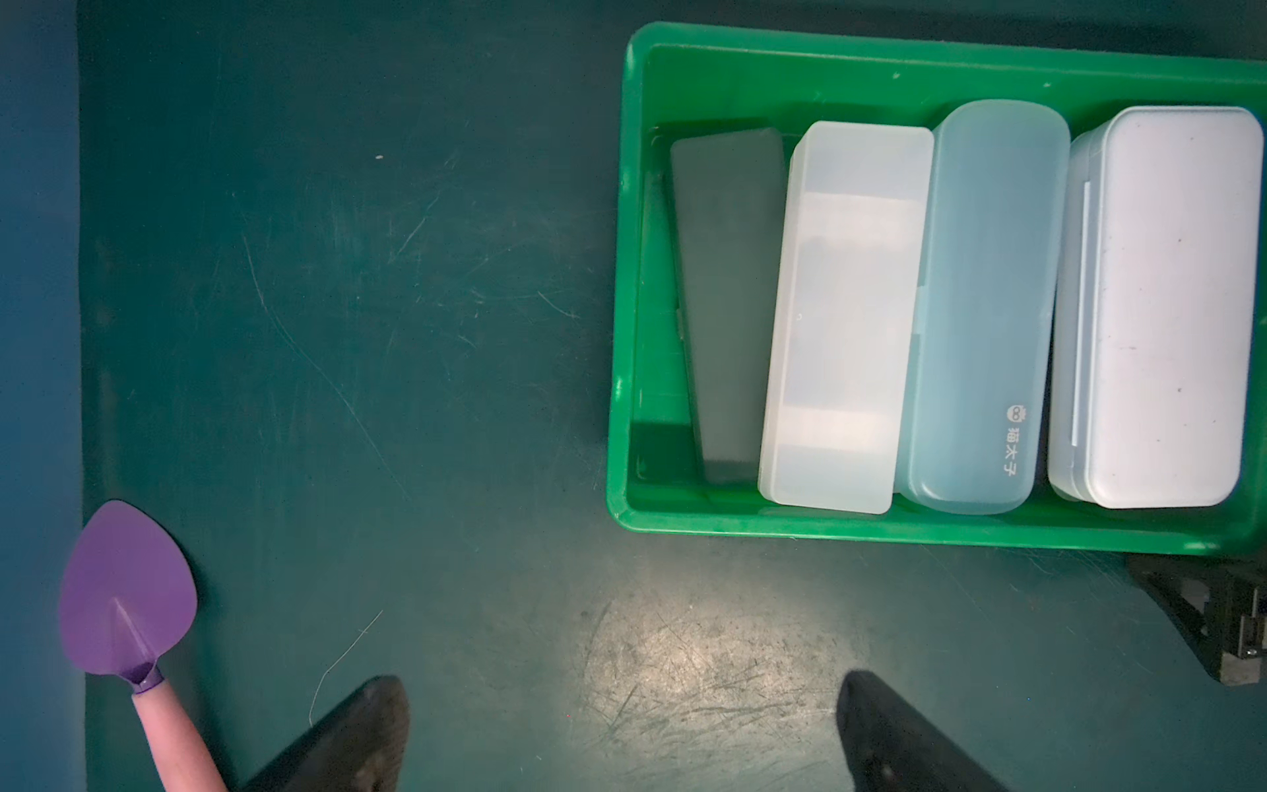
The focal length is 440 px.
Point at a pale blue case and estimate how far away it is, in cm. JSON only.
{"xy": [981, 308], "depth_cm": 25.3}
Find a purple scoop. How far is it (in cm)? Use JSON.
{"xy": [127, 595], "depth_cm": 28.2}
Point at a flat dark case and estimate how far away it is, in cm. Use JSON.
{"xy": [727, 308], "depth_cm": 27.1}
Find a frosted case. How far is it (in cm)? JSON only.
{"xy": [843, 321], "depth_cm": 24.7}
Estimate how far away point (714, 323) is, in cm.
27.1
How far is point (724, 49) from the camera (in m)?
0.234
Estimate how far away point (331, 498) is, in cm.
29.7
